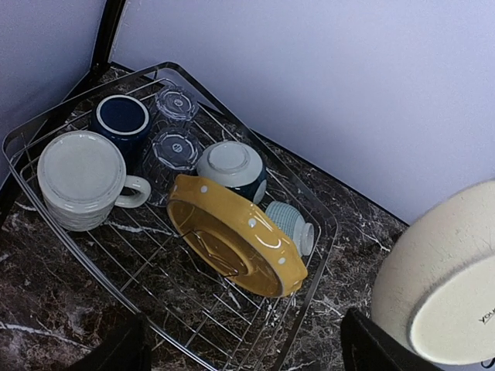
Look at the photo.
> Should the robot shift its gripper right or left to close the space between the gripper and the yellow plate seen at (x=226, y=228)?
left
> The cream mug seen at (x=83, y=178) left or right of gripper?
left
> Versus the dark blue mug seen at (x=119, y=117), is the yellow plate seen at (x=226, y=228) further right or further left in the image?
right
